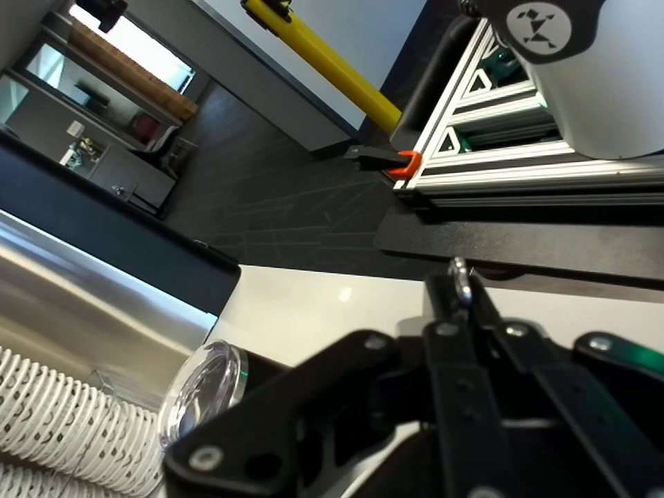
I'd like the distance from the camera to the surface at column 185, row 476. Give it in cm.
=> 8.1 cm
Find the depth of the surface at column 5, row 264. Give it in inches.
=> 23.9 in
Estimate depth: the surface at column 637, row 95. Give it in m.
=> 0.288 m
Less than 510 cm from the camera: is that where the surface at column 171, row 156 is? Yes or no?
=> no
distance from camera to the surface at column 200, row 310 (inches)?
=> 28.9 in
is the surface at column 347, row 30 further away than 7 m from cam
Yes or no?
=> no
